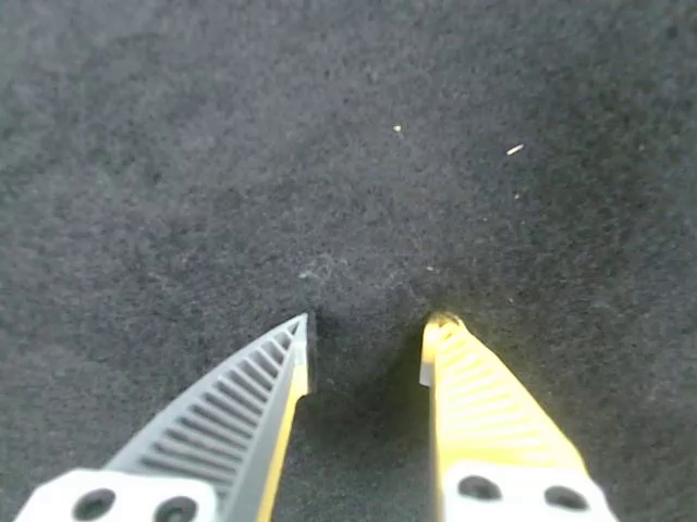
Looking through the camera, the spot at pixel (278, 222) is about 11 centimetres away.
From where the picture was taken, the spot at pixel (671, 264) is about 11 centimetres away.
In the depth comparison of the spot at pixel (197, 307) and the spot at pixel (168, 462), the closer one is the spot at pixel (168, 462).
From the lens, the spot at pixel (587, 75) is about 9 centimetres away.
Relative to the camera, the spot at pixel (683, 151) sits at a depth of 10 centimetres.
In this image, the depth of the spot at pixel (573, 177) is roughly 10 centimetres.
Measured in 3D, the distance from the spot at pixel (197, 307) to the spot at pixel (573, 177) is 9 centimetres.
